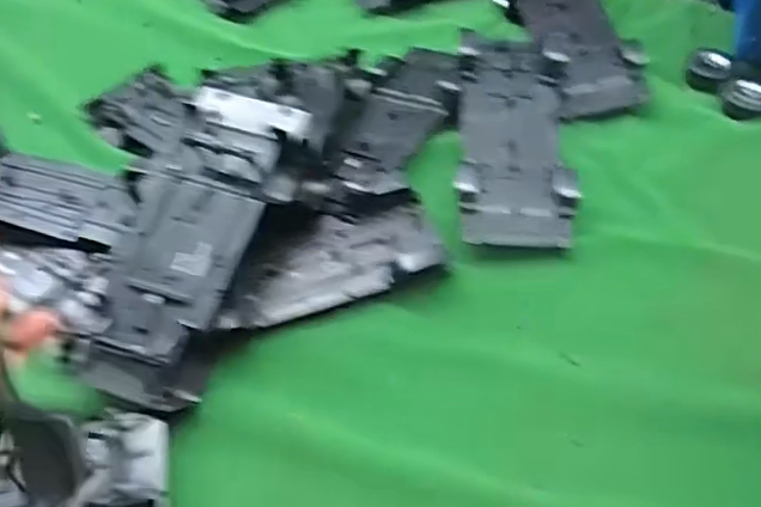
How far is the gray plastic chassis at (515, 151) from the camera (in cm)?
51.8
